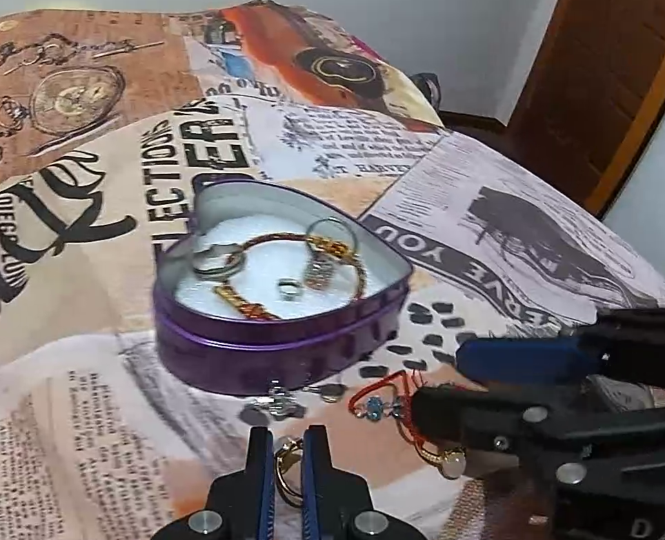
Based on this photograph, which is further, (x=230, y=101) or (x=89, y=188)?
(x=230, y=101)

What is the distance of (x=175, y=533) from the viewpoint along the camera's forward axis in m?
0.065

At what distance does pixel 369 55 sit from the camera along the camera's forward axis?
72.2cm

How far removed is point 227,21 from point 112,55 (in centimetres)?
29.9

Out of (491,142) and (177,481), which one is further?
(491,142)

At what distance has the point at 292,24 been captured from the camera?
0.698 metres

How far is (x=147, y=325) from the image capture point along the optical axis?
0.511ft

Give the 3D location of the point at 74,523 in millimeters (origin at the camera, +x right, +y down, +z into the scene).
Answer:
(-79, 75, 94)

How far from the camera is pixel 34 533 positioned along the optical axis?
0.091m

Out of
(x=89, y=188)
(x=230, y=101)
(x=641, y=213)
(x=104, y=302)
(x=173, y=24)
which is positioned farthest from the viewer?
(x=641, y=213)

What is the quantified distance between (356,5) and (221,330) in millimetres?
1677

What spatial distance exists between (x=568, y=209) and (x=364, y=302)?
268mm

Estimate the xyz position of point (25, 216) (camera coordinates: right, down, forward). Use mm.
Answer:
(-188, -41, 214)

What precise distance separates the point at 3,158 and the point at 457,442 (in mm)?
515

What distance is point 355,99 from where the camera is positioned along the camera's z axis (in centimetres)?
64.4

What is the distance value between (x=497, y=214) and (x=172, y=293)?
23.5 cm

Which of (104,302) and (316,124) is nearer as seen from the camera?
(104,302)

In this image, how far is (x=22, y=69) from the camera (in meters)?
0.406

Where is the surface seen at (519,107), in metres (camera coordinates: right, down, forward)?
(0.996, -0.884, 1.988)

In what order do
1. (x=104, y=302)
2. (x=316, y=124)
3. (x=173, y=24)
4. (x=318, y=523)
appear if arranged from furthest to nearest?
(x=173, y=24) > (x=316, y=124) > (x=104, y=302) > (x=318, y=523)

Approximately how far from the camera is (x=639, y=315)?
0.144 meters

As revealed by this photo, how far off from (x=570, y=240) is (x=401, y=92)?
19.53 inches

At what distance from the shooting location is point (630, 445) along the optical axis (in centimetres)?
8.0
